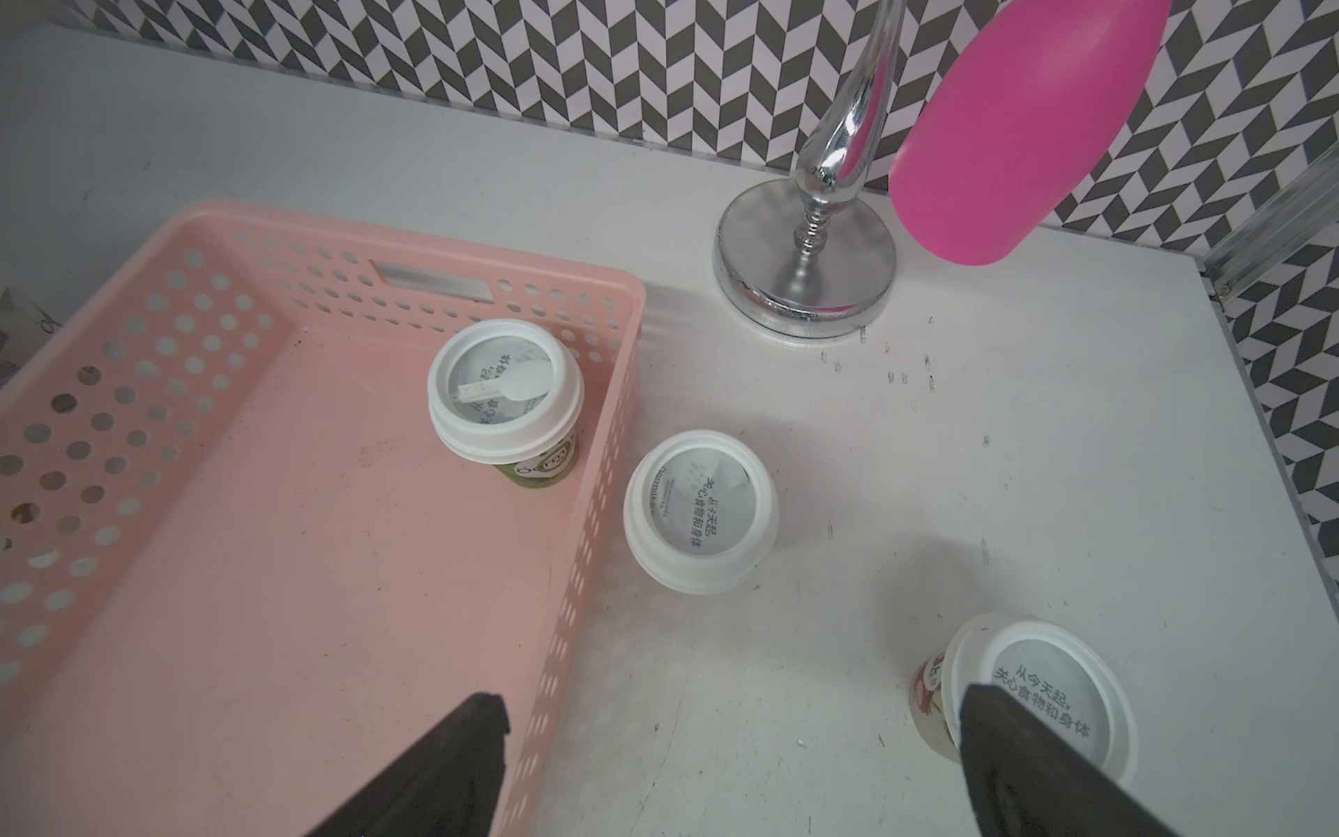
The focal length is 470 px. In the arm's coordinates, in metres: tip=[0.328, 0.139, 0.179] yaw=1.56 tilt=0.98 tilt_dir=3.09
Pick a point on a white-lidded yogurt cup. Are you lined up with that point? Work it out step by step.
White-lidded yogurt cup: at (509, 434)
Spot straight below the gripper: (685, 716)
Offset right in the image: about -0.088 m
Offset up in the image: about 0.104 m
Image right, in the arm's axes = (cos(yaw), sin(yaw)) = (cos(1.56), sin(1.56)) = (0.011, 1.000)
Image up, in the arm's axes = (-sin(yaw), cos(yaw)) = (-1.000, 0.011)
Move = offset right * image right + offset up * image up = -0.088 * (0.011, 1.000) + 0.104 * (-1.000, 0.011) = (-0.105, -0.087) m
New position = tip + move = (0.328, 0.139) + (-0.105, -0.087) = (0.223, 0.052) m
Distance to move = sqrt((-0.105)^2 + (-0.087)^2) = 0.136 m
Lined up (within 0.02 m)? 0.136 >= 0.02, so no
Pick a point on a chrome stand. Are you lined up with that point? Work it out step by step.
Chrome stand: at (806, 257)
Spot straight below the gripper: (685, 716)
Offset right in the image: about 0.087 m
Offset up in the image: about 0.295 m
Image right, in the arm's axes = (cos(yaw), sin(yaw)) = (cos(1.56), sin(1.56)) = (0.011, 1.000)
Image up, in the arm's axes = (-sin(yaw), cos(yaw)) = (-1.000, 0.011)
Move = offset right * image right + offset up * image up = 0.087 * (0.011, 1.000) + 0.295 * (-1.000, 0.011) = (-0.294, 0.090) m
New position = tip + move = (0.328, 0.139) + (-0.294, 0.090) = (0.034, 0.229) m
Distance to move = sqrt((-0.294)^2 + 0.090^2) = 0.307 m
Lined up (within 0.02 m)? 0.307 >= 0.02, so no
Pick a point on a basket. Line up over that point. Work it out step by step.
Basket: at (272, 579)
Spot straight below the gripper: (685, 716)
Offset right in the image: about -0.223 m
Offset up in the image: about 0.056 m
Image right, in the arm's axes = (cos(yaw), sin(yaw)) = (cos(1.56), sin(1.56)) = (0.011, 1.000)
Image up, in the arm's axes = (-sin(yaw), cos(yaw)) = (-1.000, 0.011)
Move = offset right * image right + offset up * image up = -0.223 * (0.011, 1.000) + 0.056 * (-1.000, 0.011) = (-0.058, -0.222) m
New position = tip + move = (0.328, 0.139) + (-0.058, -0.222) = (0.270, -0.083) m
Distance to move = sqrt((-0.058)^2 + (-0.222)^2) = 0.229 m
Lined up before moving (within 0.02 m)? 0.229 >= 0.02, so no
